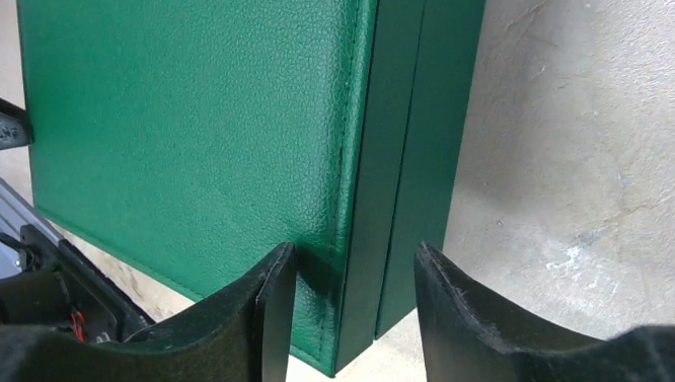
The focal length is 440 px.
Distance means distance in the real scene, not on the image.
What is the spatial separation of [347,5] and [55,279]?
460mm

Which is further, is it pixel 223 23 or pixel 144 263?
pixel 144 263

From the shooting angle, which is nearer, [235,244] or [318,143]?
[318,143]

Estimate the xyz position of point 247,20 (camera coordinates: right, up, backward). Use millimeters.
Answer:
(-29, 56, -147)

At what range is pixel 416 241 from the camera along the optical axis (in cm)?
18.2

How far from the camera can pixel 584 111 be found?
0.170 metres

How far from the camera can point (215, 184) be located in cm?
16.9

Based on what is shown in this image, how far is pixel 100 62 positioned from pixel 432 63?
14.7 centimetres

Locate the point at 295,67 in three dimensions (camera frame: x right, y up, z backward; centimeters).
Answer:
(-1.3, 3.8, -13.8)

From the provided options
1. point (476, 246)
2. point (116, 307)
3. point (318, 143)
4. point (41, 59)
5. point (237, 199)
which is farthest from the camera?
point (116, 307)

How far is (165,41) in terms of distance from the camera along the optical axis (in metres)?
0.173

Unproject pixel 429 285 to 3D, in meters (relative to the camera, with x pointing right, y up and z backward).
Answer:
(0.024, -0.024, -0.111)

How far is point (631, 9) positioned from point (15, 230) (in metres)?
0.641

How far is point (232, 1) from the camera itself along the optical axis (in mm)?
150

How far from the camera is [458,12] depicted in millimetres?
166

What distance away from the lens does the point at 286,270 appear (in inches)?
4.75

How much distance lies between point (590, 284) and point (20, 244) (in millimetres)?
569

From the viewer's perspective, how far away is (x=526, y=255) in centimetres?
19.3

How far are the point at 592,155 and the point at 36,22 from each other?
0.271 metres

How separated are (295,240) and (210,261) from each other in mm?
48

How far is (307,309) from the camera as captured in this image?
0.498 ft

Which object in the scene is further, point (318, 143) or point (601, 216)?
point (601, 216)

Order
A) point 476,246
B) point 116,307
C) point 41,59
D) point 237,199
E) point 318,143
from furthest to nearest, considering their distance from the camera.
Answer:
point 116,307
point 41,59
point 476,246
point 237,199
point 318,143
